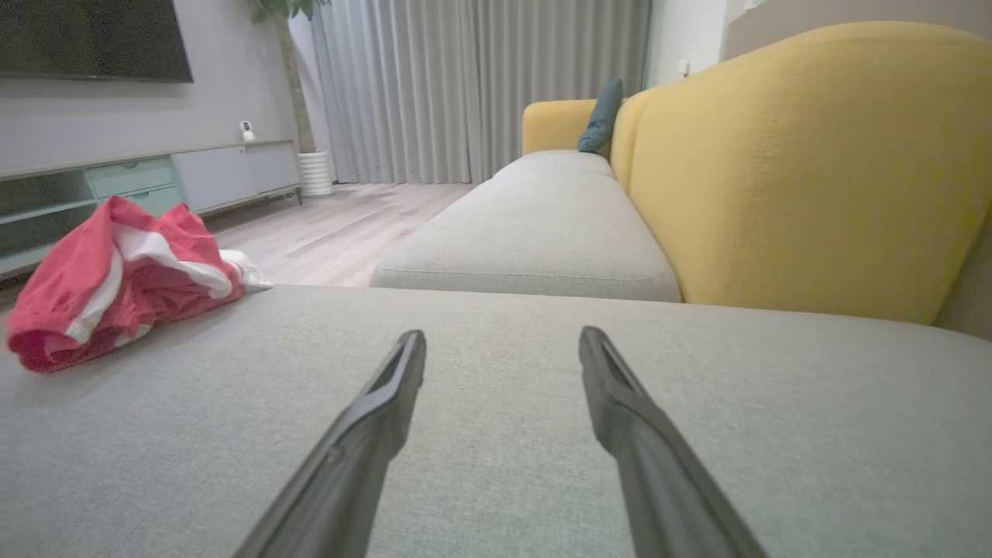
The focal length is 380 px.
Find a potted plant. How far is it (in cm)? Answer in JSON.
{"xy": [311, 187], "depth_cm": 332.8}
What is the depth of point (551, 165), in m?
1.835
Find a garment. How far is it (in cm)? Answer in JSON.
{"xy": [136, 272], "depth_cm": 38.9}
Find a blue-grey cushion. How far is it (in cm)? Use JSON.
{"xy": [594, 140], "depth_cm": 224.7}
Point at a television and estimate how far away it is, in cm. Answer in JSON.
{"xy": [101, 36], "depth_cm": 183.3}
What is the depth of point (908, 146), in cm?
41.0
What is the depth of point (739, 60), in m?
0.597
